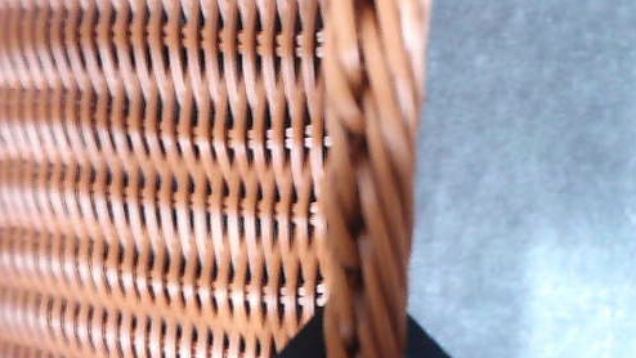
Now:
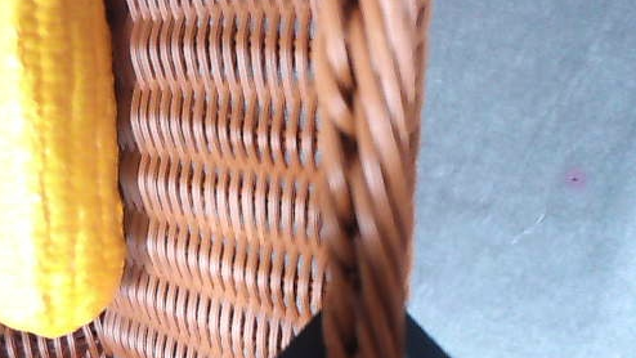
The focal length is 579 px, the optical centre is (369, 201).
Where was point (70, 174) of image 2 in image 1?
out of view
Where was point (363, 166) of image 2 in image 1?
moved
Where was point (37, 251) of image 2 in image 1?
out of view
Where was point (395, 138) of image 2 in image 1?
moved
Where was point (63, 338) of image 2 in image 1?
out of view
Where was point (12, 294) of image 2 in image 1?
out of view
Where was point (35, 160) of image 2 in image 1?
out of view
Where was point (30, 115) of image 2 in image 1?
out of view
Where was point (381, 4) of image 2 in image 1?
moved
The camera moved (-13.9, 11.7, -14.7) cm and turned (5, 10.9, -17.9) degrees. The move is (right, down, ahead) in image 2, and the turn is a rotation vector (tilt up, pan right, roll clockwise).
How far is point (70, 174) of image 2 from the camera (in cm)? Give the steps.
Same point in image 1: out of view, so can't triangulate
Depth ≈ 18.7 cm
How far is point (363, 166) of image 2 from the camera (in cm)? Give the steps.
Same point in image 1: it moved, so can't triangulate
Depth ≈ 9.0 cm
